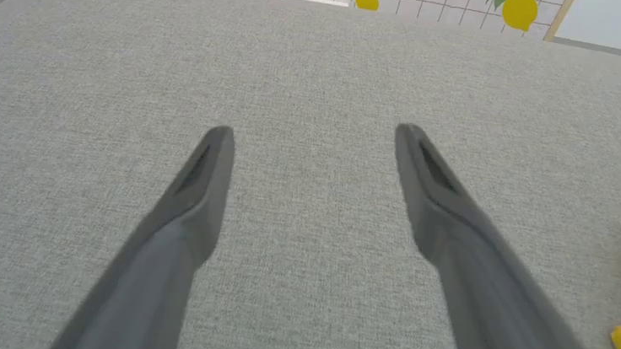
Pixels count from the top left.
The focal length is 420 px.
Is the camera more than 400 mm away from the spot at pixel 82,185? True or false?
False
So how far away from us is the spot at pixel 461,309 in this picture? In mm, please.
71
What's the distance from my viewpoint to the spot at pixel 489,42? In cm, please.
40.0
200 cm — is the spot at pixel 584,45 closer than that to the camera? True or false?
True
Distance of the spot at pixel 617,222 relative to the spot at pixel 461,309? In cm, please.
23.4
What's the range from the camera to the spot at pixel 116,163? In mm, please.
231
